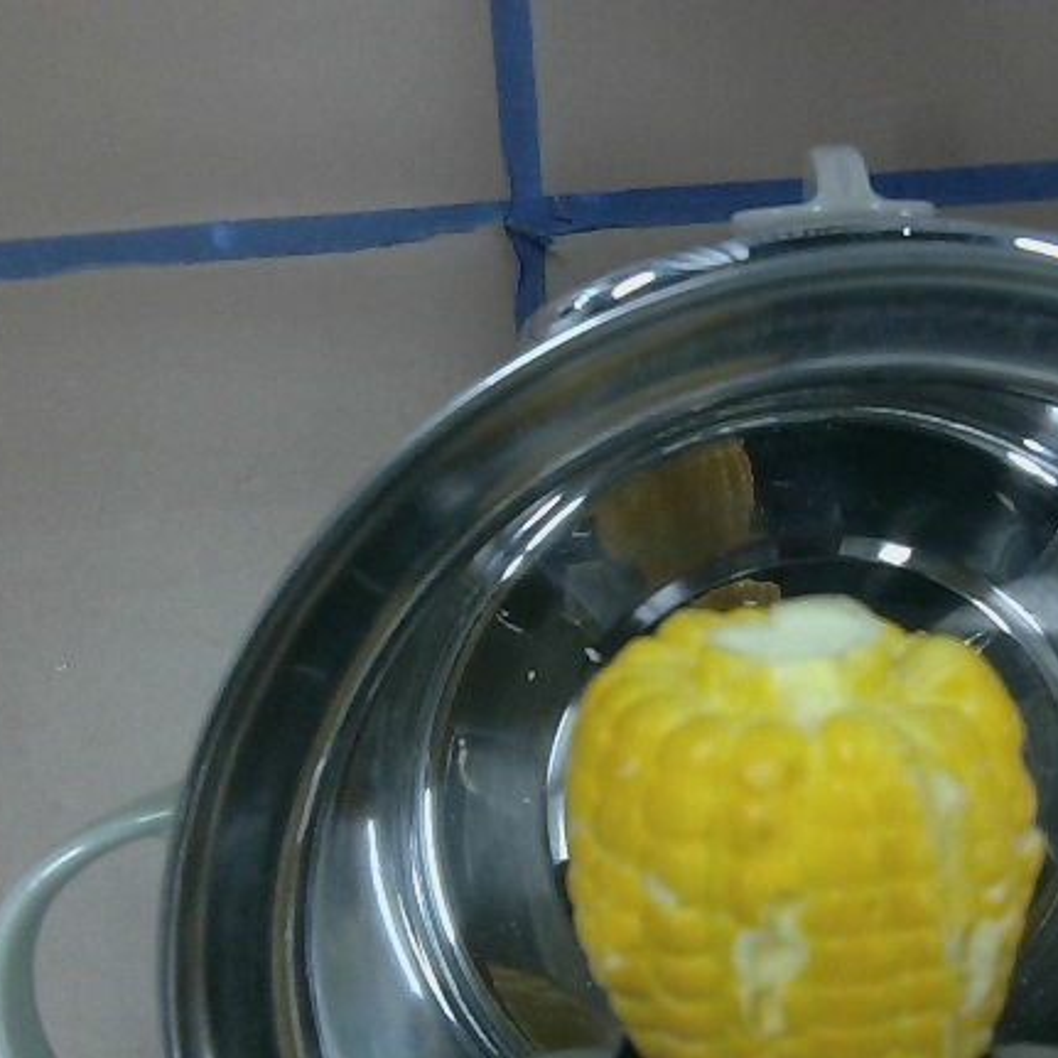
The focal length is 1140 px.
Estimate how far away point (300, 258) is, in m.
0.282
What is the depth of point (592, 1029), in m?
0.253
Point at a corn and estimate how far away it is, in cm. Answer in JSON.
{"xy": [806, 848], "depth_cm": 10.1}
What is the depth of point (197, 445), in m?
0.288
